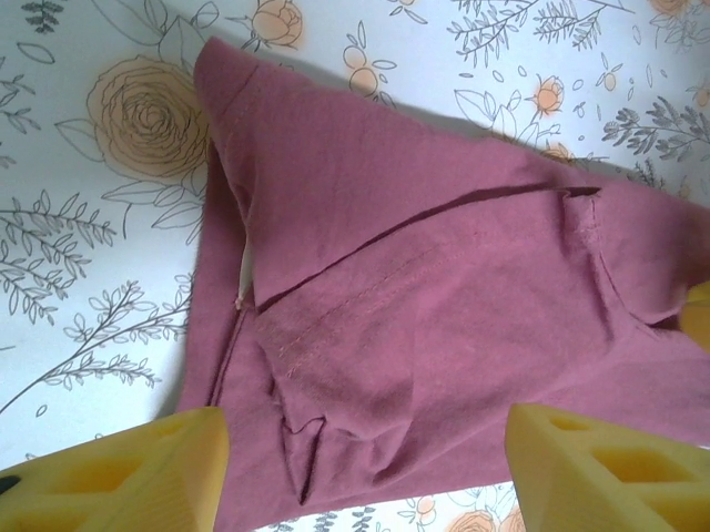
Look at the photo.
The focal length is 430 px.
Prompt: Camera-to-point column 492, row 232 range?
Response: Approximately 184mm

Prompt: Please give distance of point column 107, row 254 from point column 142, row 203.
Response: Approximately 21mm

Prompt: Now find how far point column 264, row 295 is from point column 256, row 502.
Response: Approximately 88mm

